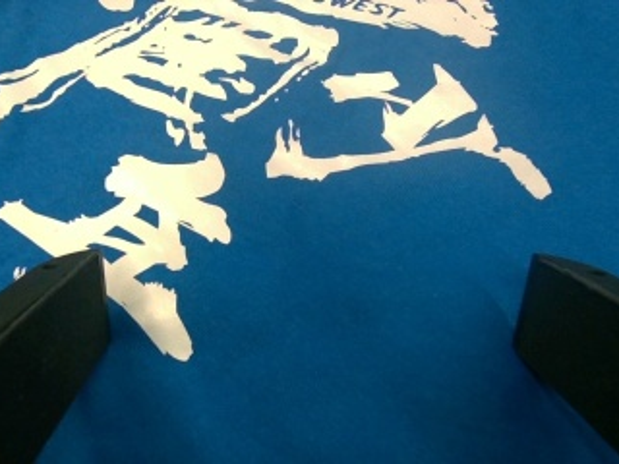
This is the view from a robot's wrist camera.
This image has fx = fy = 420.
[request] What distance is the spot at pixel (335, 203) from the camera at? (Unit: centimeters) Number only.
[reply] 11.4
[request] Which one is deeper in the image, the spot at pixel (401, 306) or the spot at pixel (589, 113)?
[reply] spot at pixel (589, 113)
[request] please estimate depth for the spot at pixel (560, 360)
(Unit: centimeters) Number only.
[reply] 7.7
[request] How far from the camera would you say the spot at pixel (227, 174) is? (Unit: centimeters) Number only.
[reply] 11.5
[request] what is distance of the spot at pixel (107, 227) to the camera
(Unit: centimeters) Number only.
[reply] 10.5
